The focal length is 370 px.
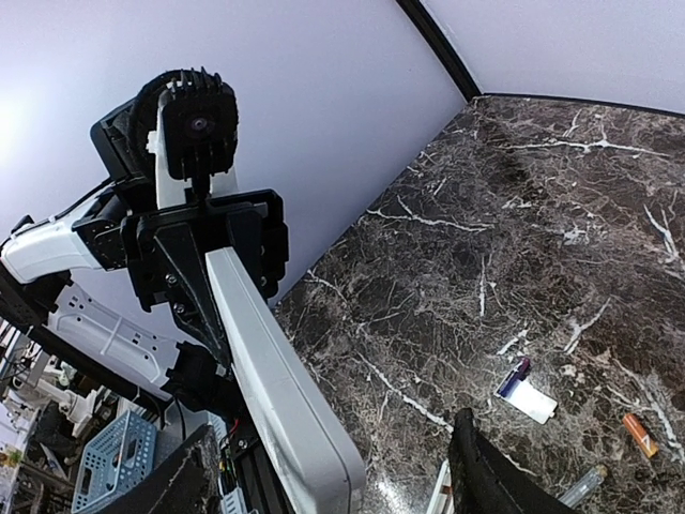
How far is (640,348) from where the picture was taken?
23.4cm

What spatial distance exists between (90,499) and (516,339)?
0.977 m

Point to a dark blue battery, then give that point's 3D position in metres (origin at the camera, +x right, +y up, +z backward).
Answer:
(515,376), at (0.171, -0.111, -0.302)

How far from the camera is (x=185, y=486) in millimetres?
64

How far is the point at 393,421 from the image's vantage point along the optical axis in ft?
1.223

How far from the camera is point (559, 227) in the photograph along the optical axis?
14.70 inches

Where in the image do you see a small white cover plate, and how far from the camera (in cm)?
(532, 399), 28.2 cm

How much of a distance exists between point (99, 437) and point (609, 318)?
104.9 cm

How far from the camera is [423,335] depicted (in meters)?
0.423

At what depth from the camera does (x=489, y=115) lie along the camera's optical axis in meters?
0.610

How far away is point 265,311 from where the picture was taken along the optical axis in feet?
0.429

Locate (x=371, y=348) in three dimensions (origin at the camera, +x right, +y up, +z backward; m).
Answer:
(0.052, -0.118, -0.466)

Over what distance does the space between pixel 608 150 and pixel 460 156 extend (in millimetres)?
264

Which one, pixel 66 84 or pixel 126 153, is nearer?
pixel 126 153

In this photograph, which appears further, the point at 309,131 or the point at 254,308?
the point at 309,131

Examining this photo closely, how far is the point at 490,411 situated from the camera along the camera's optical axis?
30.6 centimetres

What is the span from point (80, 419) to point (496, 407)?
135.6 centimetres

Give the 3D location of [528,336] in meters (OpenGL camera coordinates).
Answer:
(0.197, -0.079, -0.327)

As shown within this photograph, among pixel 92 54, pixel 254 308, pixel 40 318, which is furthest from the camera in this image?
pixel 92 54
